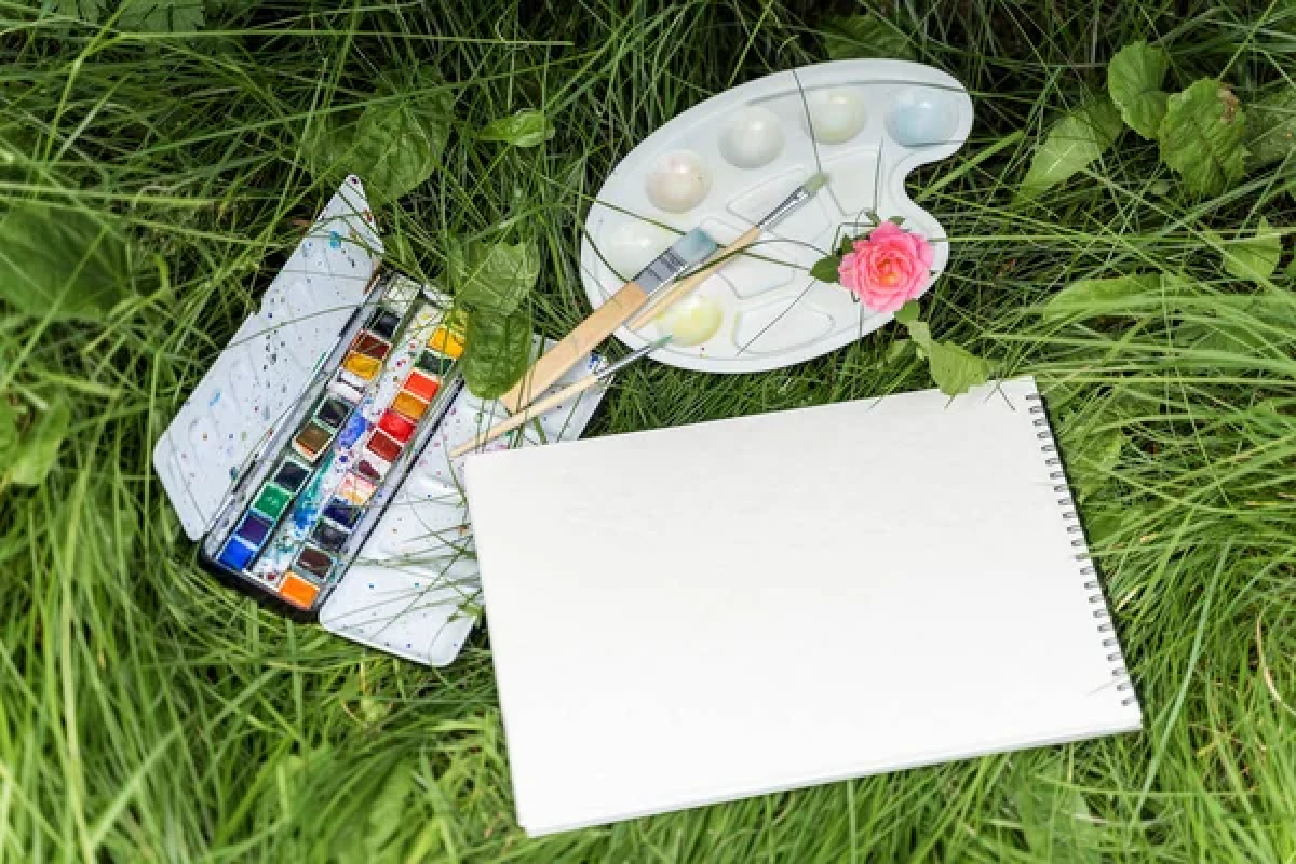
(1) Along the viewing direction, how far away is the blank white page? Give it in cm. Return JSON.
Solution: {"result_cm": 95.1}
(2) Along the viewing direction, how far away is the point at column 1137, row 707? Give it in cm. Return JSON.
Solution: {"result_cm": 94.6}
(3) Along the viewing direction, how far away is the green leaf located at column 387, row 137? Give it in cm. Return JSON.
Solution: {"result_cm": 96.5}
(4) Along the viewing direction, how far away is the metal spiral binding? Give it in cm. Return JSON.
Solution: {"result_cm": 96.6}
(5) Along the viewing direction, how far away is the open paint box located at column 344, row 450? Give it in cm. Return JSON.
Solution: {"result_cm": 97.5}
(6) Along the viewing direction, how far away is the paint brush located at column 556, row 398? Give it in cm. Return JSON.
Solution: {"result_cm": 96.6}
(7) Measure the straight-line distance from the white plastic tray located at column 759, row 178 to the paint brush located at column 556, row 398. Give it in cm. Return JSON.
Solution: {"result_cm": 15.4}
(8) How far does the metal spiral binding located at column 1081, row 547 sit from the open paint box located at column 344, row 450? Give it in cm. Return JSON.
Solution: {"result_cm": 36.5}
